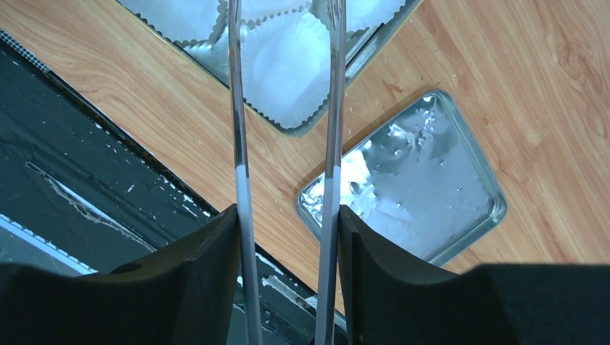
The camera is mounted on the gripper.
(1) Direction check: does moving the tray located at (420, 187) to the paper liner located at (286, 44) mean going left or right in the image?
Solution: left
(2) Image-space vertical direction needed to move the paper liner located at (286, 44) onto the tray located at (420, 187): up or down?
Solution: down
